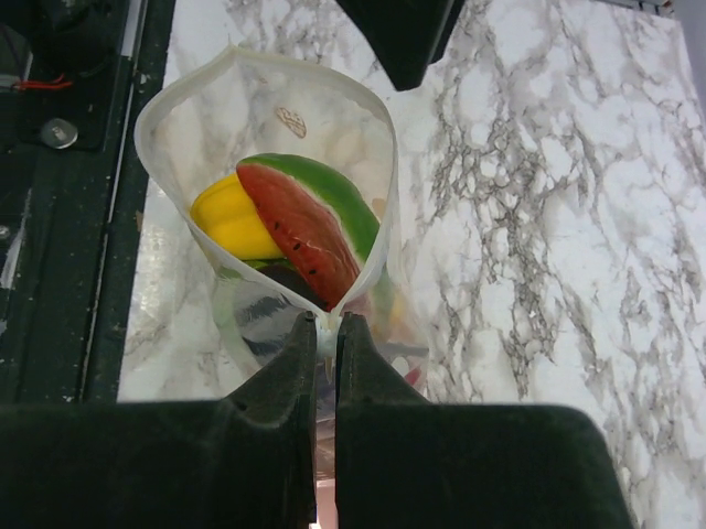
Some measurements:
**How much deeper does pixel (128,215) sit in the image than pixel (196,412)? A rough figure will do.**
37 cm.

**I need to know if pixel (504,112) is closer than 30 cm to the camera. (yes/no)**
No.

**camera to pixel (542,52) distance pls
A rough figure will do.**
57 cm.

